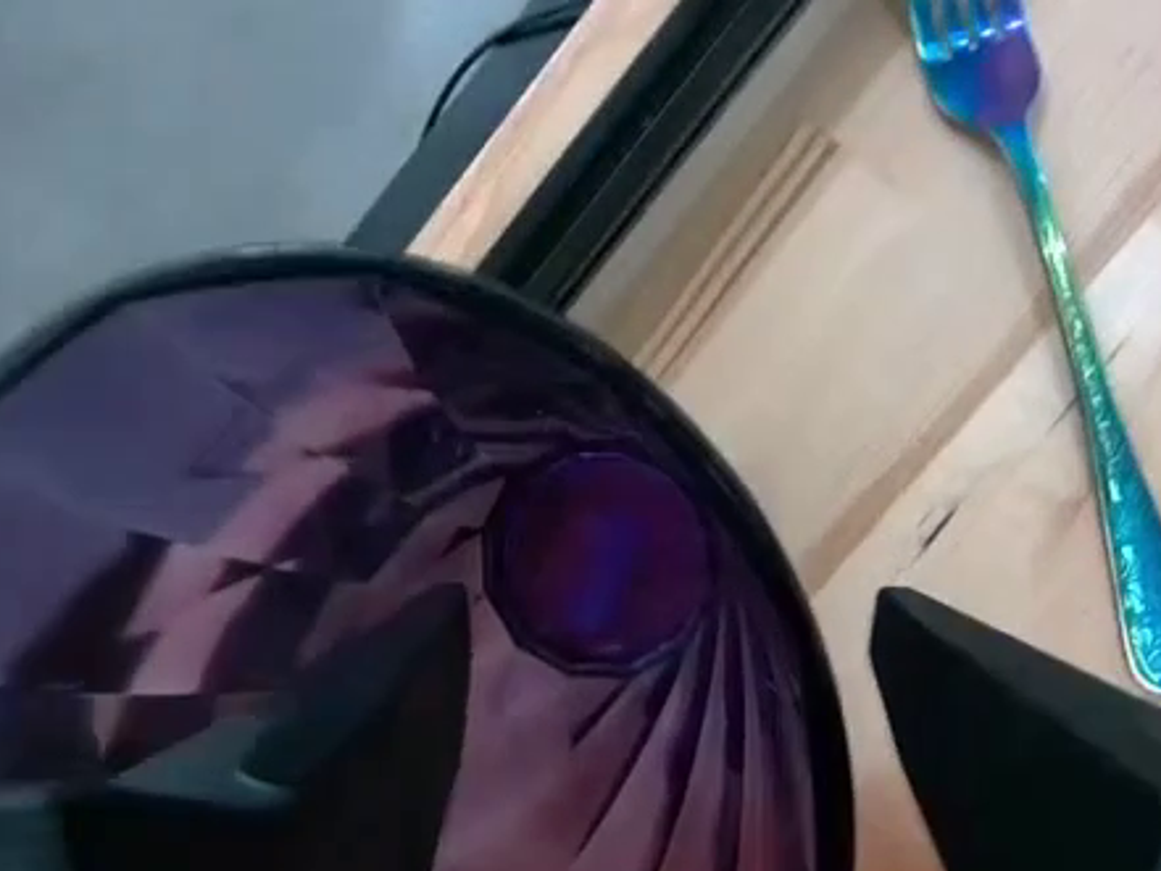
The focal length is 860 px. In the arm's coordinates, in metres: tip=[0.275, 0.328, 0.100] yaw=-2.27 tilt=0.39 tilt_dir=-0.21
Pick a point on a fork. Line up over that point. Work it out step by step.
Fork: at (975, 51)
Going straight down, the gripper lands at: (738, 553)
Error right in the picture ≈ 0.055 m
Error up in the picture ≈ 0.118 m
Picture right, in the arm's axes = (cos(yaw), sin(yaw)) = (cos(-2.27), sin(-2.27)) = (-0.644, -0.765)
Picture up, in the arm's axes = (-sin(yaw), cos(yaw)) = (0.765, -0.644)
Move = error right * picture right + error up * picture up = 0.055 * (-0.644, -0.765) + 0.118 * (0.765, -0.644) = (0.055, -0.118) m
Target = tip + move = (0.275, 0.328) + (0.055, -0.118) = (0.330, 0.210) m
Distance to move = sqrt(0.055^2 + (-0.118)^2) = 0.130 m
Lined up already (within 0.02 m)? 0.130 >= 0.02, so no
